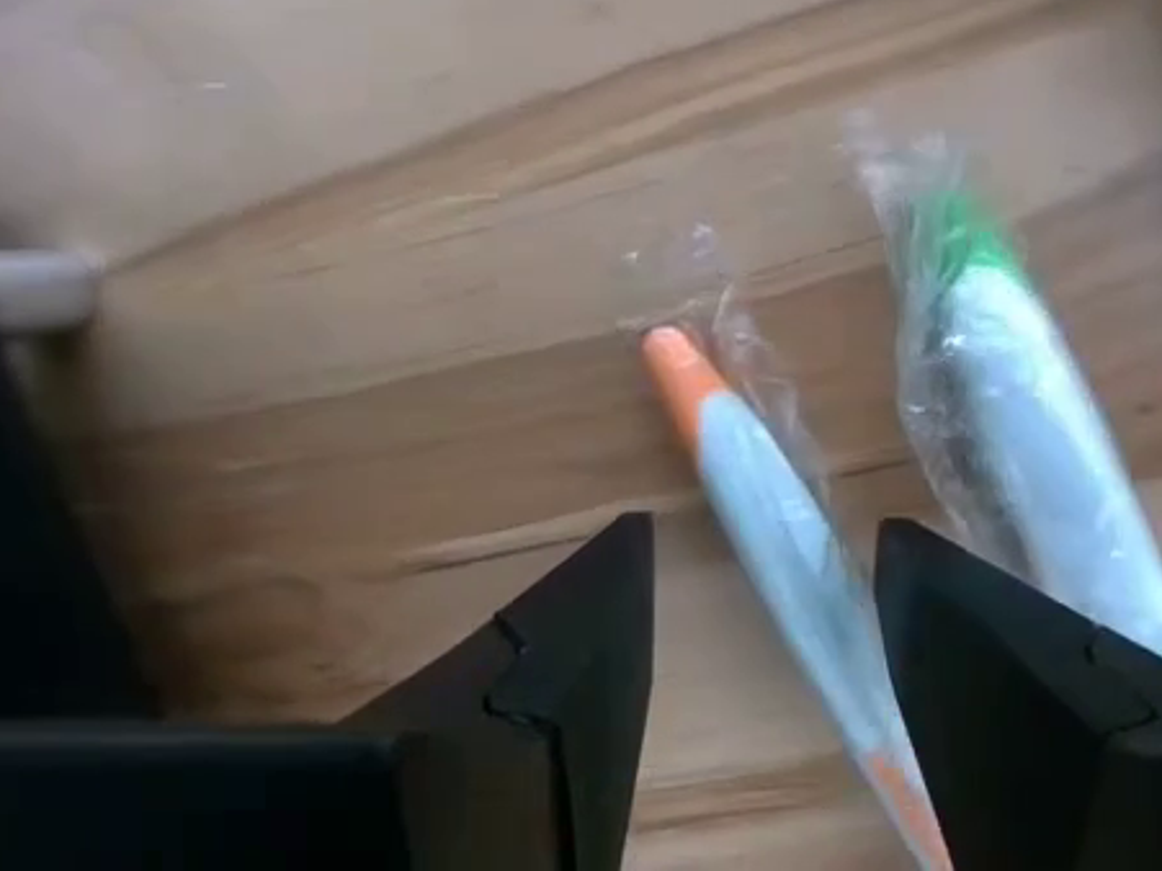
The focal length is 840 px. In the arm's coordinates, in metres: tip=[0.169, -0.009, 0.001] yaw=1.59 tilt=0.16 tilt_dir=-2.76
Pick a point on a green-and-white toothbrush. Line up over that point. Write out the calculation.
Green-and-white toothbrush: pixel (1016, 434)
Where the gripper would land: (761, 560)
Error right in the image: about 0.030 m
Error up in the image: about 0.018 m
Image right, in the arm's axes = (cos(yaw), sin(yaw)) = (cos(1.59), sin(1.59)) = (-0.019, 1.000)
Image up, in the arm's axes = (-sin(yaw), cos(yaw)) = (-1.000, -0.019)
Move = error right * image right + error up * image up = 0.030 * (-0.019, 1.000) + 0.018 * (-1.000, -0.019) = (-0.019, 0.030) m
Goal = tip + move = (0.169, -0.009) + (-0.019, 0.030) = (0.150, 0.021) m
Distance to move = sqrt((-0.019)^2 + 0.030^2) = 0.036 m
Lined up before moving (within 0.02 m)? 0.036 >= 0.02, so no
